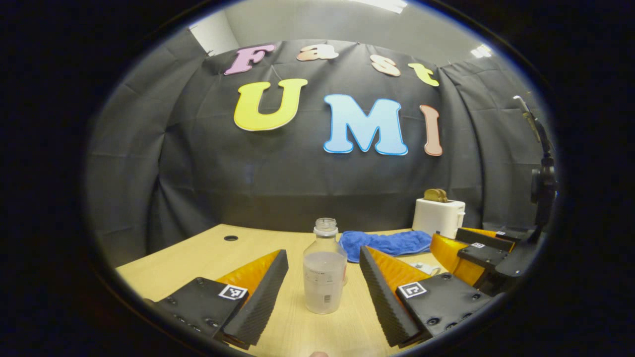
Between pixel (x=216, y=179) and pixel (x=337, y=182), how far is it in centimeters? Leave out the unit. 56.5
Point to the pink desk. no pink desk in view
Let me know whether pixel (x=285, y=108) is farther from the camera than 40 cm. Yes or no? yes
